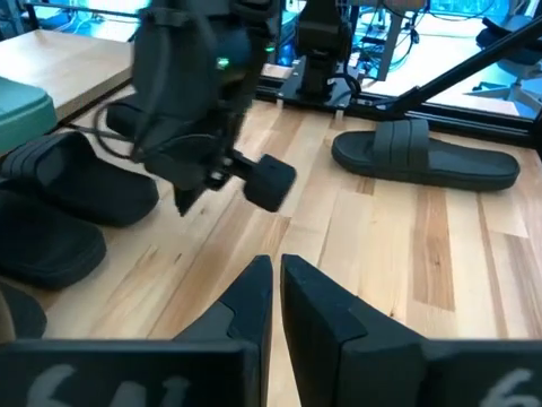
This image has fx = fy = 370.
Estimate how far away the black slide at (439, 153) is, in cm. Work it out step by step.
True span ≈ 24.7 cm
Opposite edges: (334, 140), (518, 164)
Span in the image = √((518 − 334)² + (164 − 140)²) = 186 px
Depth = focal length × true span / span in the image = 370 × 24.7 / 186 = 49.1 cm
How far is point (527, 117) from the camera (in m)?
0.620
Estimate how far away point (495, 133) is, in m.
0.591
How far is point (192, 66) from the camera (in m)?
0.229
